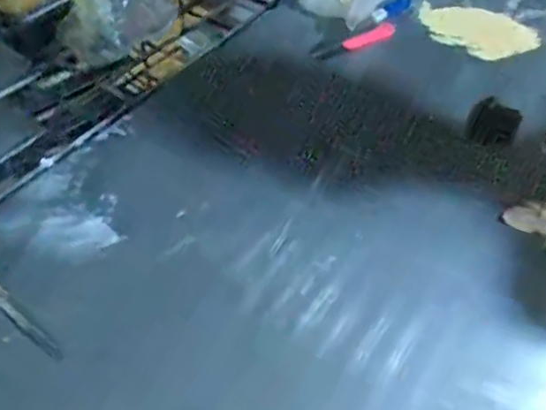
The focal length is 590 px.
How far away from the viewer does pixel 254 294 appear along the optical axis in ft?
2.51

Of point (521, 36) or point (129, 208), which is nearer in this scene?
point (129, 208)

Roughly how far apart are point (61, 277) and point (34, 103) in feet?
0.92

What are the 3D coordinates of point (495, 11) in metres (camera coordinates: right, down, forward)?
(0.441, -0.385, 1.161)

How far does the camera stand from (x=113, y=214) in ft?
2.69

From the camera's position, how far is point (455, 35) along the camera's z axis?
109.7cm

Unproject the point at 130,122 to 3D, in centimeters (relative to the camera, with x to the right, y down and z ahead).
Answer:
(-22.4, -13.0, 94.0)

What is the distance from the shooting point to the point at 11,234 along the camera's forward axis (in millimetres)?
790

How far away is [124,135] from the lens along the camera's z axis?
923 millimetres

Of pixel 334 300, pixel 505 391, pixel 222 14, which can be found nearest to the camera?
pixel 505 391

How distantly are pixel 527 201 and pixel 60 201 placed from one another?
2.127ft

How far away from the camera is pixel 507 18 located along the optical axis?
3.730 feet

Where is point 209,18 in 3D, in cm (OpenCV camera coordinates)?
(-15.4, -45.7, 146.1)

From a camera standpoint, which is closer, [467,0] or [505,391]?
[505,391]

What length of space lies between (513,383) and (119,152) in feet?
2.06

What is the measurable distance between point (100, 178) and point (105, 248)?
0.13 m

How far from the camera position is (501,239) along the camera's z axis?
33.29 inches

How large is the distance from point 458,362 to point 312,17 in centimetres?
71.7

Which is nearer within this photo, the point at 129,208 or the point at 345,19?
the point at 129,208

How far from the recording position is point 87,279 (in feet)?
2.52

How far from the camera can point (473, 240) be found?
859 millimetres

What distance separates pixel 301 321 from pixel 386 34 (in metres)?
0.62

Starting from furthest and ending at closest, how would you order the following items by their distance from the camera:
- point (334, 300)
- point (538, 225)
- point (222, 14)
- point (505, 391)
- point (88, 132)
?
point (222, 14) → point (88, 132) → point (538, 225) → point (334, 300) → point (505, 391)
